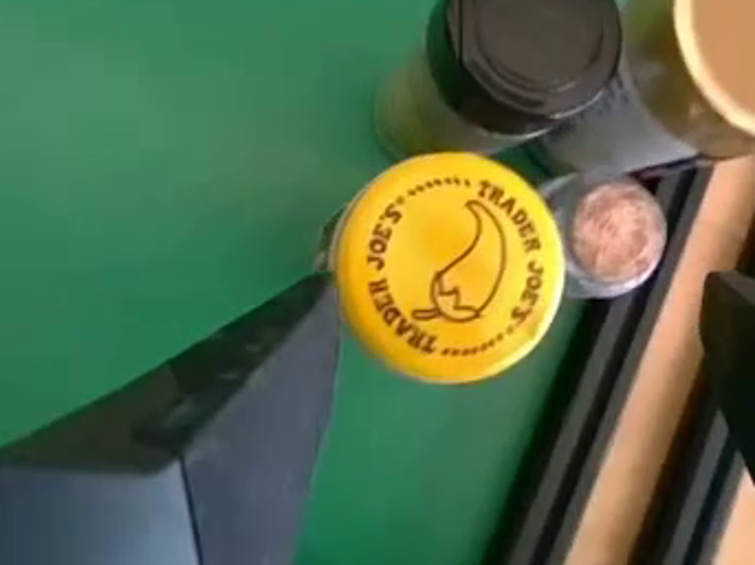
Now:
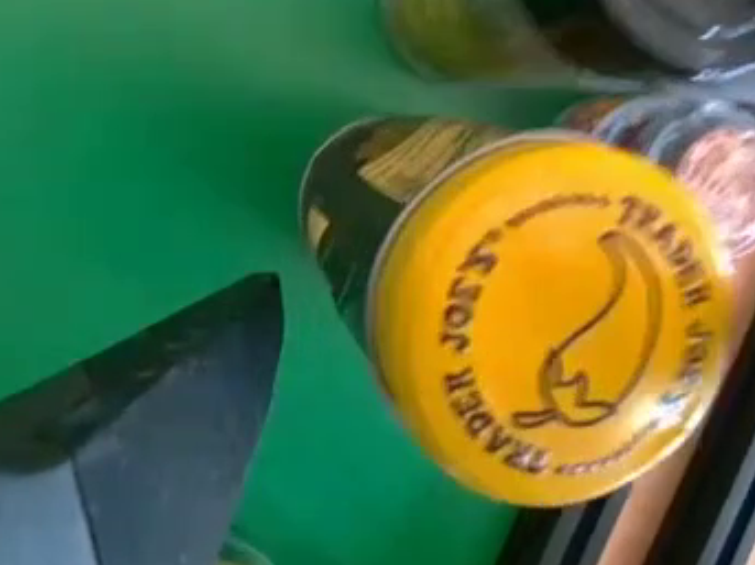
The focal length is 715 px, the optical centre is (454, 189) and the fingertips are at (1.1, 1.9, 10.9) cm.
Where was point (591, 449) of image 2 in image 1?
[466, 339]
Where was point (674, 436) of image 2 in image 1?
[529, 341]
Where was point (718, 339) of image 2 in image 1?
[549, 275]
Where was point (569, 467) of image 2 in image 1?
[451, 350]
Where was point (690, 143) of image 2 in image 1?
[585, 195]
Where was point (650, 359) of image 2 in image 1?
[501, 282]
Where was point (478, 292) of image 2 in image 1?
[390, 233]
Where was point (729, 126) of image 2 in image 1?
[614, 183]
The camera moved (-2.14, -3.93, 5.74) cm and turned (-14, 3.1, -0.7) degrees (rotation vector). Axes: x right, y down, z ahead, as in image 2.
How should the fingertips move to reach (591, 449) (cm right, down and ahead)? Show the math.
In image 1: (466, 339)
Lens distortion: small
With the camera's turn undone = (466, 339) rotated by (14, -3.1, 0.7) degrees = (427, 162)
Shift in y = 162 − 449 = -287 px
Pixels from centre = 162 − 189 = -27 px
Depth = (focal length × move down − pixels from centre × move ahead) / shift = (715 × (-3.93) − (-27) × 5.74) / (-287) = (-2809.95 − (-154.98)) / (-287) = -2654.97 / (-287) = 9.3 cm
Right of the camera = (x − centre x) × depth / focal length = (591 − 454) × 9.3 / 715 = 1.8 cm
Down from the camera = (y − centre y) × depth / focal length = (449 − 189) × 9.3 / 715 = 3.4 cm
Offset = (right, down, depth) − fingertips = (1.8, 3.4, 9.3) − (1.1, 1.9, 10.9) = (0.7, 1.5, -1.6) cm
Between the fingers? yes
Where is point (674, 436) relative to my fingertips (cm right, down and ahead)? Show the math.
In image 1: (529, 341)
Lens distortion: small
With the camera's turn undone = (529, 341) rotated by (14, -3.1, 0.7) degrees = (488, 164)
Shift in y = 164 − 436 = -272 px
Pixels from centre = 164 − 189 = -25 px
Depth = (focal length × move down − pixels from centre × move ahead) / shift = (715 × (-3.93) − (-25) × 5.74) / (-272) = (-2809.95 − (-143.5)) / (-272) = -2666.45 / (-272) = 9.8 cm
Right of the camera = (x − centre x) × depth / focal length = (674 − 454) × 9.8 / 715 = 3.0 cm
Down from the camera = (y − centre y) × depth / focal length = (436 − 189) × 9.8 / 715 = 3.4 cm
Offset = (right, down, depth) − fingertips = (3.0, 3.4, 9.8) − (1.1, 1.9, 10.9) = (1.9, 1.5, -1.1) cm
Between the fingers? maybe
